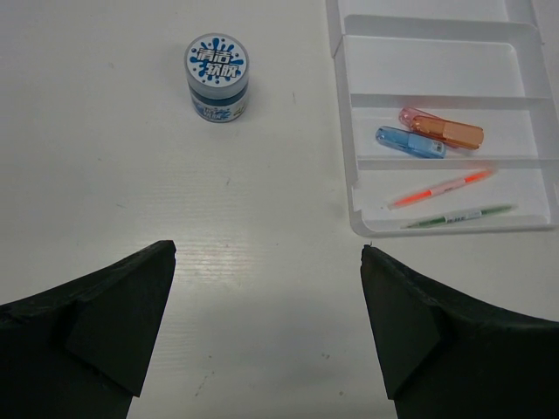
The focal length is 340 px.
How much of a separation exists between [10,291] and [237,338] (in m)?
0.225

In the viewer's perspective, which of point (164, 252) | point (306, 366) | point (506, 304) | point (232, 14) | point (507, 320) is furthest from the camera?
point (232, 14)

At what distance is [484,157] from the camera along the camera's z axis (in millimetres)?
427

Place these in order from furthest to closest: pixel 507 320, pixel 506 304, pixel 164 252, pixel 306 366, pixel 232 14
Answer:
pixel 232 14, pixel 506 304, pixel 306 366, pixel 164 252, pixel 507 320

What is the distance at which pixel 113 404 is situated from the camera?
9.8cm

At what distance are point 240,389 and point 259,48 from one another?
1.272 feet

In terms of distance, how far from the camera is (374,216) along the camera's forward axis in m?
0.392

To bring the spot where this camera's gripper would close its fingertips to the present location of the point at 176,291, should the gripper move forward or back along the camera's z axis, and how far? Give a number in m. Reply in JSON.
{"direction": "forward", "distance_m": 0.201}

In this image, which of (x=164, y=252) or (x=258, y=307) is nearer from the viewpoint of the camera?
(x=164, y=252)

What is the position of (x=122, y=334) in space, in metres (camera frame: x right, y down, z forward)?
(-0.047, 0.037, 0.103)

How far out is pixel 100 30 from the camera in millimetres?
399

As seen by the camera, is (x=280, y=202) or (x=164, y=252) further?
(x=280, y=202)

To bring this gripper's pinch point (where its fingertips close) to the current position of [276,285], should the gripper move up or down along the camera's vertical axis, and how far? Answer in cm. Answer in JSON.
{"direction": "down", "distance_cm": 6.0}

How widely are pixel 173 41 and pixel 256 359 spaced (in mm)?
374

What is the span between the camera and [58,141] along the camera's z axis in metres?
0.366

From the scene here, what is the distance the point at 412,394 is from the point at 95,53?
1.492 ft

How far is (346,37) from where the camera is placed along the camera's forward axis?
1.432 ft

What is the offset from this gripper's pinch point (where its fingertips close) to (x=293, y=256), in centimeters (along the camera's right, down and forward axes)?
(2.2, 3.1, 22.3)

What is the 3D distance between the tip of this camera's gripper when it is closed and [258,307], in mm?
224

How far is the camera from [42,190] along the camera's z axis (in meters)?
0.354

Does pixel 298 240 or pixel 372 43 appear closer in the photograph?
pixel 298 240

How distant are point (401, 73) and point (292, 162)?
0.190 m

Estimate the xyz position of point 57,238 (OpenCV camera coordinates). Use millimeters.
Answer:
(-226, 27, 346)

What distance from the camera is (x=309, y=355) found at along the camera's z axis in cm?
35.3

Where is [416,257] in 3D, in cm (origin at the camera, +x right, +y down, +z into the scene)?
(15.6, 5.2, 39.0)

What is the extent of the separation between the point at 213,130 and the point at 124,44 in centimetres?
15.0

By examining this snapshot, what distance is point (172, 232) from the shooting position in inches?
14.25
